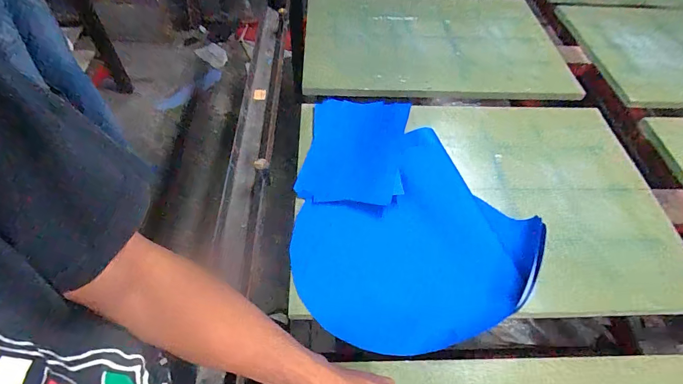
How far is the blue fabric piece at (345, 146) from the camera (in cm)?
77.6
